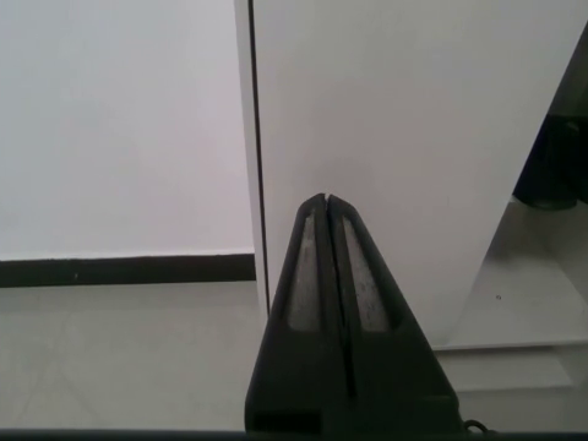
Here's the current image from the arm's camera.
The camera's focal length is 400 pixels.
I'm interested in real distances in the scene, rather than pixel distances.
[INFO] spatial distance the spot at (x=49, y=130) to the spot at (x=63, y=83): 9.5 centimetres
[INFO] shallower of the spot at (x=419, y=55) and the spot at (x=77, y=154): the spot at (x=419, y=55)
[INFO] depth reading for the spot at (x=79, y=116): 67.3 centimetres
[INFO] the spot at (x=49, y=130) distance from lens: 68.5 centimetres
